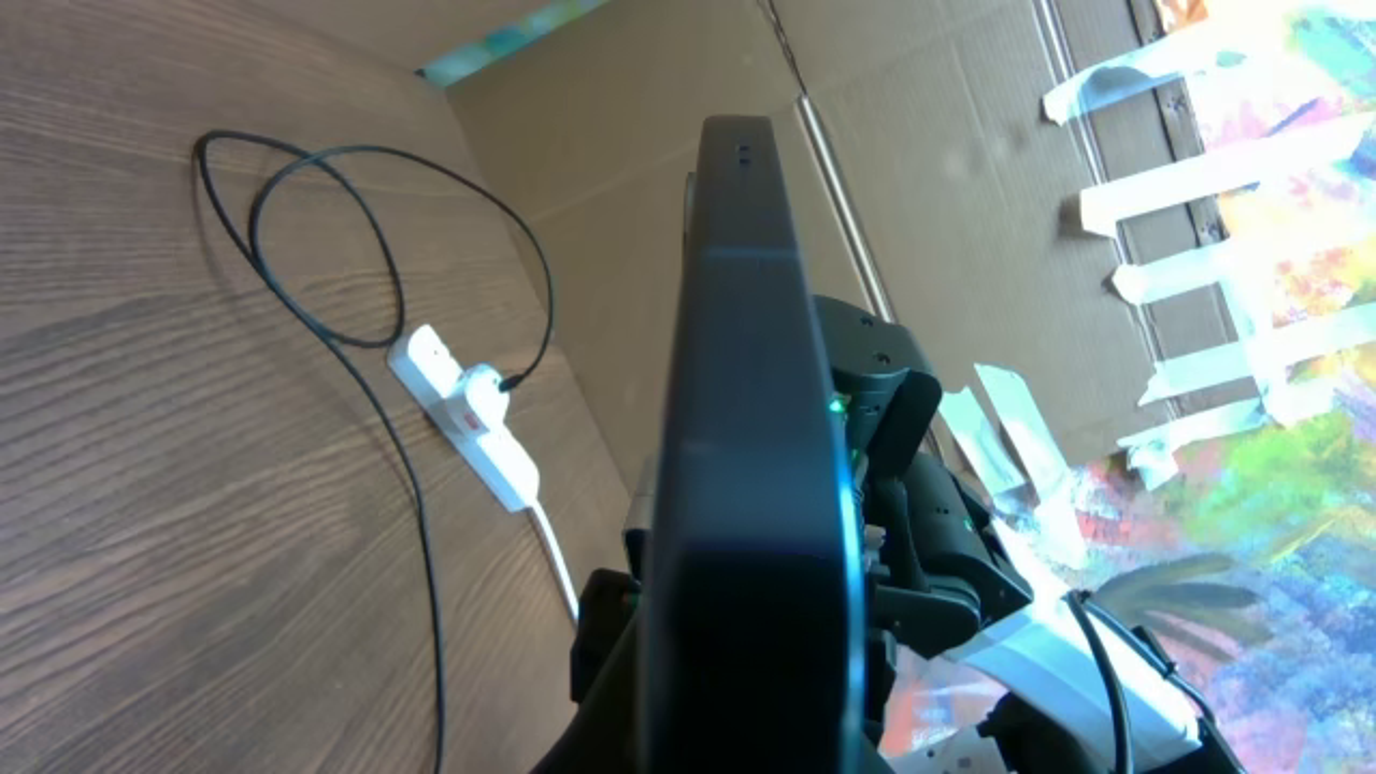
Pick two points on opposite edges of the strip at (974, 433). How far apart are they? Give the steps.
True span ≈ 16.2 cm
Opposite edges: (950, 393), (1008, 489)
Span in pixels = sqrt((1008 - 950)^2 + (489 - 393)^2) = 112 px
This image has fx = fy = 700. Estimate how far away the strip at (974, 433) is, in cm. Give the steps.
Depth = focal length * true span / span in pixels = 700 * 16.2 / 112 = 101.2 cm
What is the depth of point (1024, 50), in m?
0.847
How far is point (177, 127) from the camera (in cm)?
48.0
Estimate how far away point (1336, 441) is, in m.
0.904
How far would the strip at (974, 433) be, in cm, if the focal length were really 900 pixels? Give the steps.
Depth = focal length * true span / span in pixels = 900 * 16.2 / 112 = 130.2 cm
